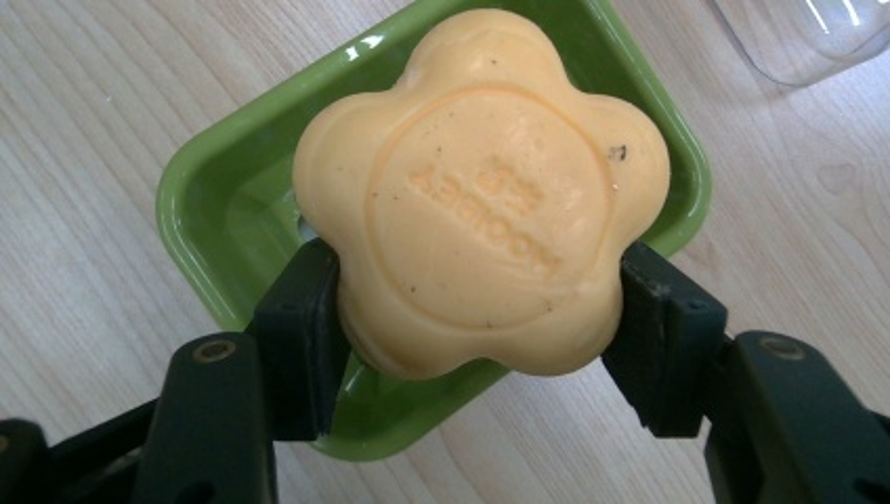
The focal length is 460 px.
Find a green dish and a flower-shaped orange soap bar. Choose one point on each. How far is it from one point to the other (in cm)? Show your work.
Green dish: at (227, 211), depth ≈ 12.2 cm
Flower-shaped orange soap bar: at (479, 175), depth ≈ 6.5 cm
Gap in the image plane ≈ 6.3 cm
Depth gap = 12.2 - 6.5 = 5.7 cm
Distance = sqrt(gap in the image plane^2 + depth gap^2) = sqrt(6.3^2 + 5.7^2) = 8.5 cm
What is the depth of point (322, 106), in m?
0.11
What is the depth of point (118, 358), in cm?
13.8
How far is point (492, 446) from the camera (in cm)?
14.9
